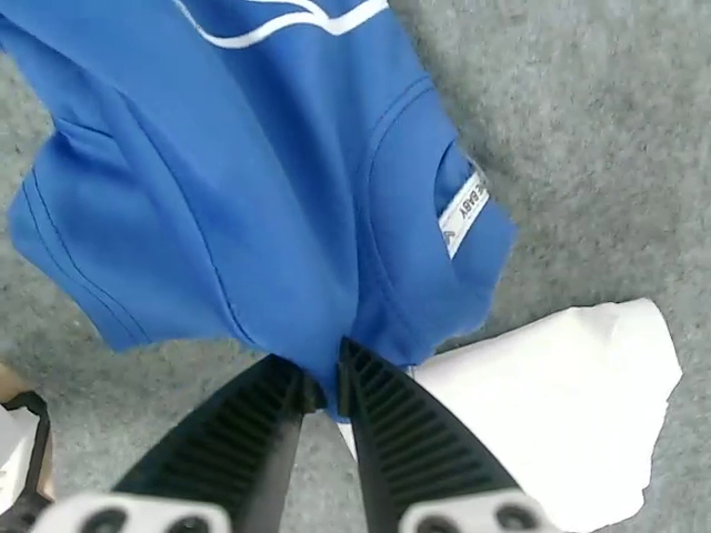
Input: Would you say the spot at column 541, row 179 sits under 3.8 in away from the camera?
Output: No
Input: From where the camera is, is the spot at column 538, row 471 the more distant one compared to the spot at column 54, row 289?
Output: Yes
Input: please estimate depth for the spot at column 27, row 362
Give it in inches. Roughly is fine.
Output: 9 in
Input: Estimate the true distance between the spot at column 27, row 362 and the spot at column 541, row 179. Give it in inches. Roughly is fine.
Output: 10 in
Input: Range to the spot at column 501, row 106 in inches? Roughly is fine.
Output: 9 in
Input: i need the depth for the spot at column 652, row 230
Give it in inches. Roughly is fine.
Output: 10 in
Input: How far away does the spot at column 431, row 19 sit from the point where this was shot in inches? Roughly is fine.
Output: 8 in
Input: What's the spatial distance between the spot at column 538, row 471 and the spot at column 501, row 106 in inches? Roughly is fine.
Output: 8 in
